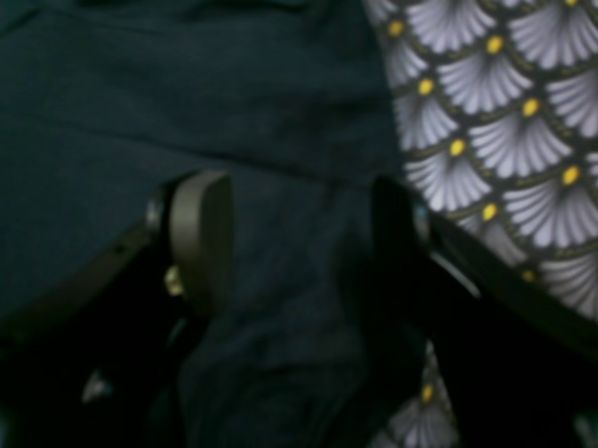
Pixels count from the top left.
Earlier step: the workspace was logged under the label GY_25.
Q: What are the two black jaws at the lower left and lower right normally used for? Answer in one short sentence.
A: They are used for gripping and picking up objects.
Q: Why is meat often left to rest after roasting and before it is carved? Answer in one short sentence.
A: Resting helps the meat keep its juices when it is cut.
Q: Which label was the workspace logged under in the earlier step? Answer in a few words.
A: The label GY_25.
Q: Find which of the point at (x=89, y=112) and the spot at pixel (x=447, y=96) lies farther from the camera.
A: point at (x=89, y=112)
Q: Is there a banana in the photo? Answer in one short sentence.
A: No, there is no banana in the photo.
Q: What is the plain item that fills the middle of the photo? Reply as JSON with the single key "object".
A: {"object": "dark cloth"}
